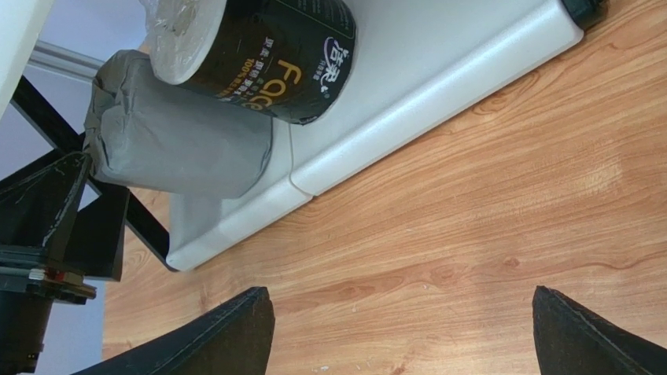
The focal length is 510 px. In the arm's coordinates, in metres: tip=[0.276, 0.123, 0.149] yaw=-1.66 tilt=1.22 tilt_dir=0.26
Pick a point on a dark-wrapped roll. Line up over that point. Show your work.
Dark-wrapped roll: pixel (271, 42)
Where the gripper would land: (594, 314)
Gap right in the image ≈ -0.150 m
Gap up in the image ≈ 0.171 m
Image right, in the arm's axes = (cos(yaw), sin(yaw)) = (cos(-1.66), sin(-1.66)) = (-0.089, -0.996)
Image up, in the arm's axes = (-sin(yaw), cos(yaw)) = (0.996, -0.089)
Move = gap right × image right + gap up × image up = -0.150 × (-0.089, -0.996) + 0.171 × (0.996, -0.089) = (0.184, 0.134) m
Goal = tip + move = (0.276, 0.123) + (0.184, 0.134) = (0.460, 0.257) m
Distance to move = √(0.184² + 0.134²) = 0.228 m
Lined up to begin with (within 0.02 m)? 0.228 ≥ 0.02, so no
